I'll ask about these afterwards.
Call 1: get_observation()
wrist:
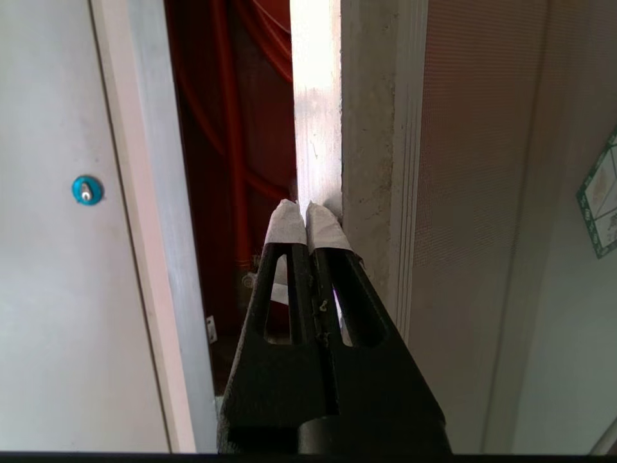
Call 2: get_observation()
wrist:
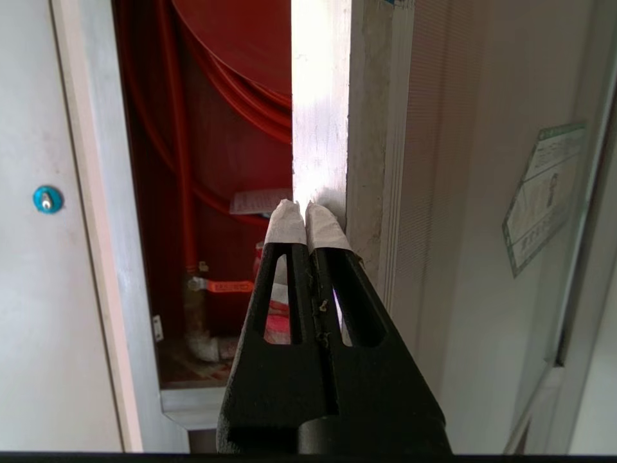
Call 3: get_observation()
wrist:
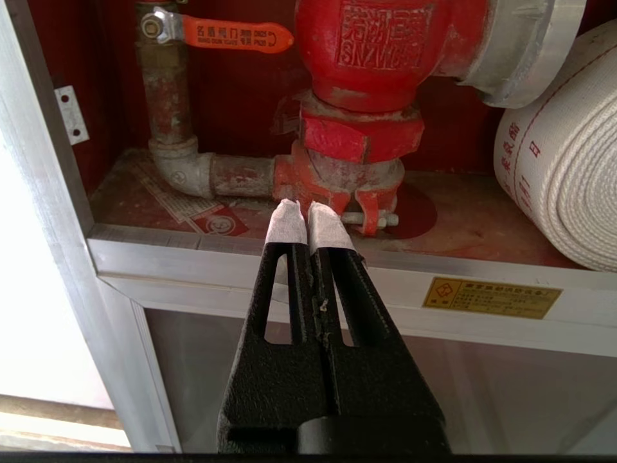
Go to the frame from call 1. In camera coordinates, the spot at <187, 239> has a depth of 475 millimetres.
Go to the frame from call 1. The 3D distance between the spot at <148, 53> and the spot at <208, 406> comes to 450 millimetres.
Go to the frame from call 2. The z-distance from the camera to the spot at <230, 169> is 686 millimetres.
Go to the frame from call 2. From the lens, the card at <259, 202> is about 598 millimetres away.
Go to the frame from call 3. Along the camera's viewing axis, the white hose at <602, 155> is 293 millimetres out.
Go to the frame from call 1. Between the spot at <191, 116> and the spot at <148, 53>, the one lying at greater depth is the spot at <191, 116>.
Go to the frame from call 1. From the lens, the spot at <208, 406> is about 561 millimetres away.
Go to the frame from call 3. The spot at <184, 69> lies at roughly 311 millimetres from the camera.
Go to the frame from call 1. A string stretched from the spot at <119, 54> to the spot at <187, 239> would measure 328 millimetres.
